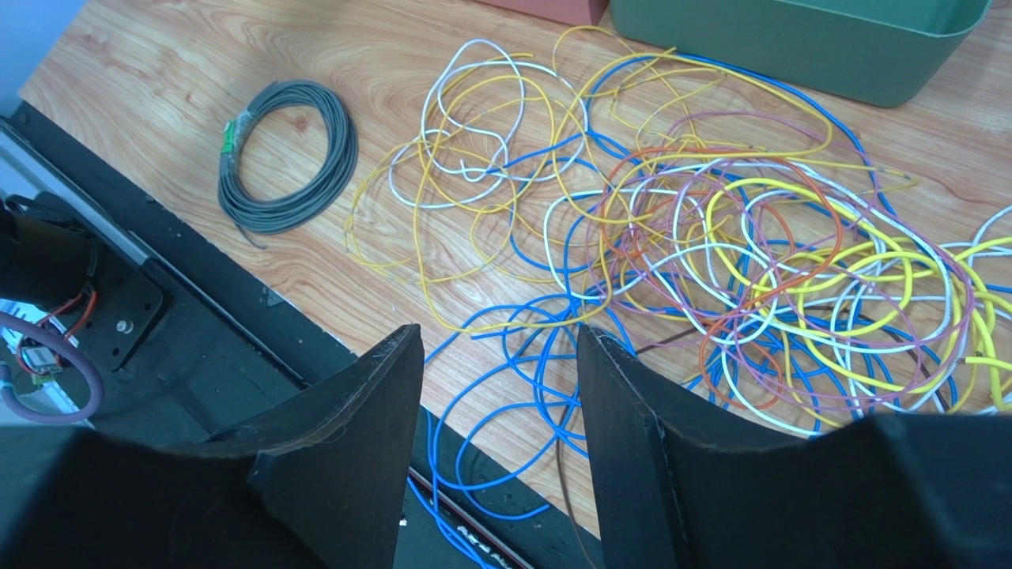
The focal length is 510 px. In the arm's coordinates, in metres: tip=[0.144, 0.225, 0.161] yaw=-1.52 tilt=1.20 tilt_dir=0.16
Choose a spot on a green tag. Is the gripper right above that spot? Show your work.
Green tag: pixel (230, 125)
Going straight down, the gripper lands at: (573, 390)
Error right in the picture ~ -0.259 m
Error up in the picture ~ 0.211 m
Picture right, in the arm's axes = (cos(yaw), sin(yaw)) = (cos(-1.52), sin(-1.52)) = (0.051, -0.999)
Picture up, in the arm's axes = (-sin(yaw), cos(yaw)) = (0.999, 0.051)
Move = error right * picture right + error up * picture up = -0.259 * (0.051, -0.999) + 0.211 * (0.999, 0.051) = (0.198, 0.270) m
Target = tip + move = (0.144, 0.225) + (0.198, 0.270) = (0.342, 0.495) m
Distance to move = sqrt(0.198**2 + 0.270**2) = 0.335 m
Lined up (within 0.02 m)? 0.335 >= 0.02, so no
